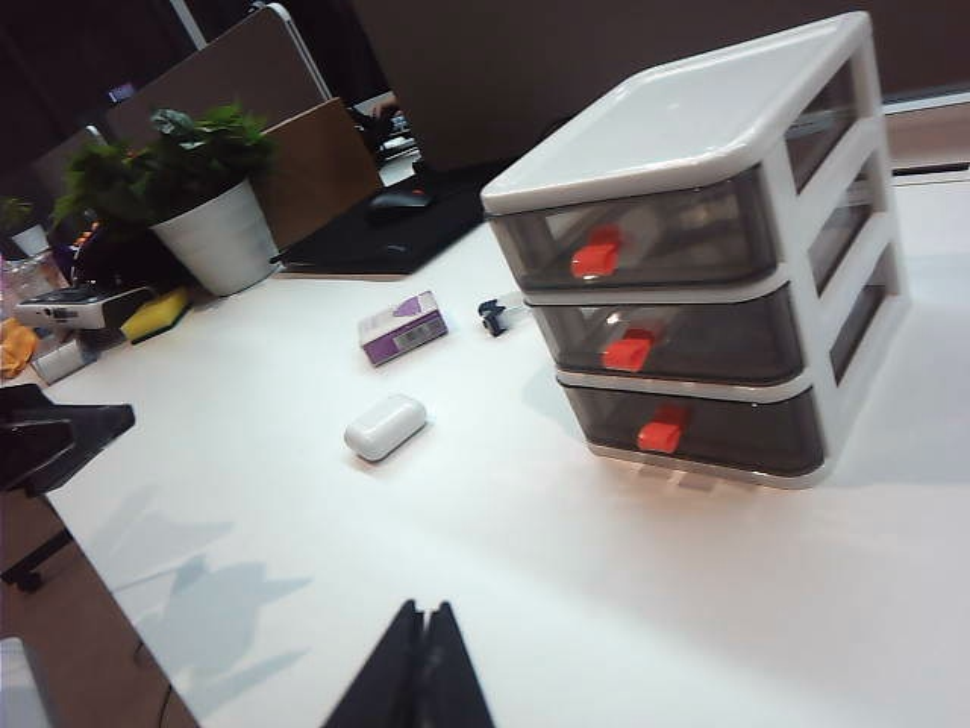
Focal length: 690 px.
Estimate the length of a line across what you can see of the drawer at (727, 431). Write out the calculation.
Real size ~ 12.2 cm
Opposite edges: (583, 429), (819, 433)
Apparent size = sqrt((819 - 583)**2 + (433 - 429)**2) = 236 px
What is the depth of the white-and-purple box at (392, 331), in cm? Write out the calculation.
Real size ~ 7.3 cm
Opposite edges: (361, 346), (438, 310)
Apparent size = sqrt((438 - 361)**2 + (346 - 310)**2) = 85 px
Depth = focal length * real size / apparent size = 690 * 7.3 / 85 = 59.3 cm
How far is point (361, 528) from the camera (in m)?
0.41
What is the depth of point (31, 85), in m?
4.12
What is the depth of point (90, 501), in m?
0.59
